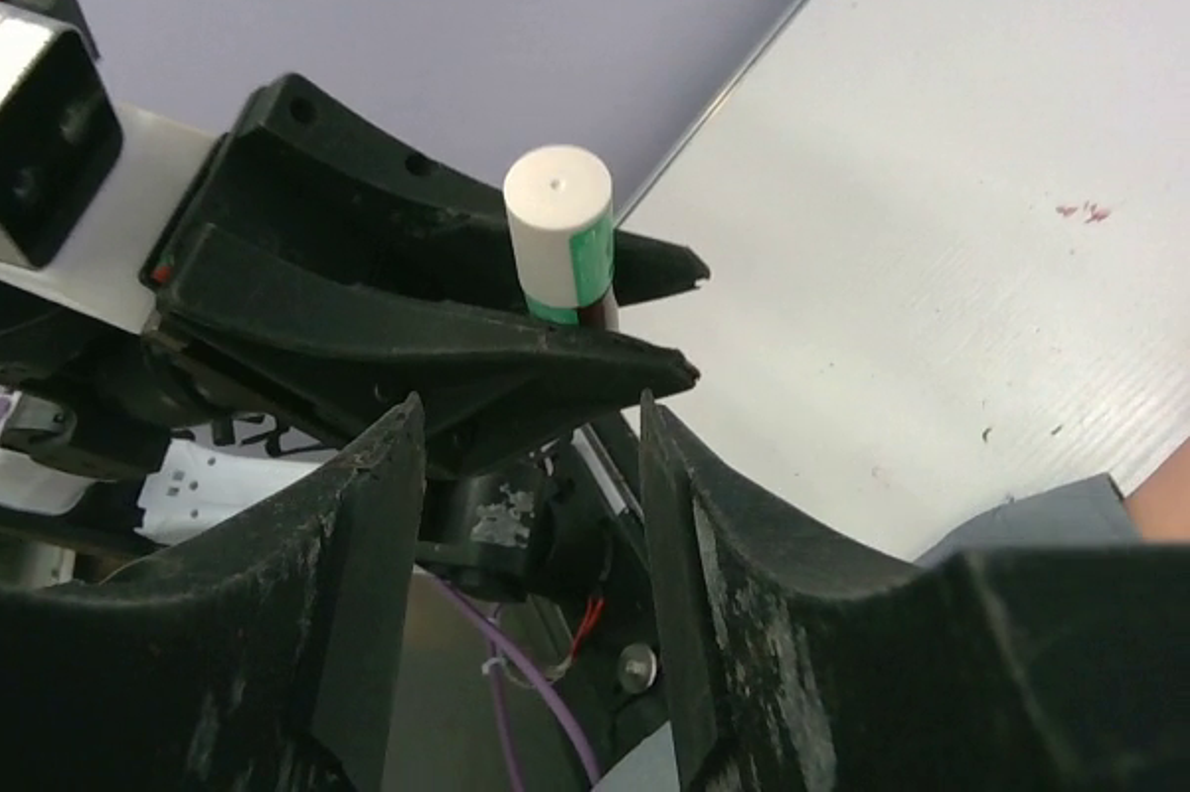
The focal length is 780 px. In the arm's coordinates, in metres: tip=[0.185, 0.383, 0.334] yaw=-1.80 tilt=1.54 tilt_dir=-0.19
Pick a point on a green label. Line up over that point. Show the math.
Green label: pixel (594, 243)
Spot straight below the gripper: (1053, 686)
Error right in the image ≈ 0.016 m (measured parallel to the ground, though from here the point appears left of the landing spot)
Error up in the image ≈ 0.039 m
Image right, in the arm's axes = (cos(yaw), sin(yaw)) = (cos(-1.80), sin(-1.80)) = (-0.227, -0.974)
Image up, in the arm's axes = (-sin(yaw), cos(yaw)) = (0.974, -0.227)
Move = error right * image right + error up * image up = 0.016 * (-0.227, -0.974) + 0.039 * (0.974, -0.227) = (0.034, -0.024) m
New position = tip + move = (0.185, 0.383) + (0.034, -0.024) = (0.219, 0.359) m
Distance to move = sqrt(0.034^2 + (-0.024)^2) = 0.042 m
Lined up before moving (within 0.02 m)? 0.042 >= 0.02, so no
